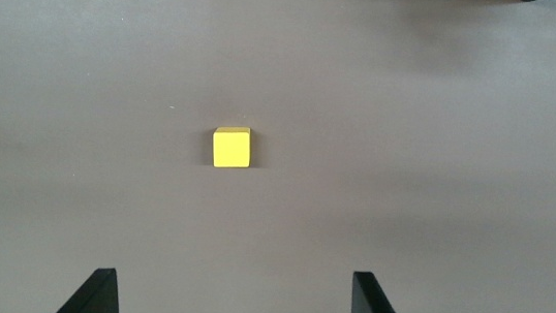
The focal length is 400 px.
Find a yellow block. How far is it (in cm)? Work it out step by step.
Location: (232, 139)
Opposite edges: (231, 127), (231, 166)
Apparent span = 166 - 127 = 39 px
Real span ≈ 5.5 cm
Depth = focal length * real span / apparent span = 400 * 5.5 / 39 = 56.4 cm
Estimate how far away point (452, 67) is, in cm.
58.5
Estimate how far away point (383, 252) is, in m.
0.64
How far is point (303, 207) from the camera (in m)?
0.62
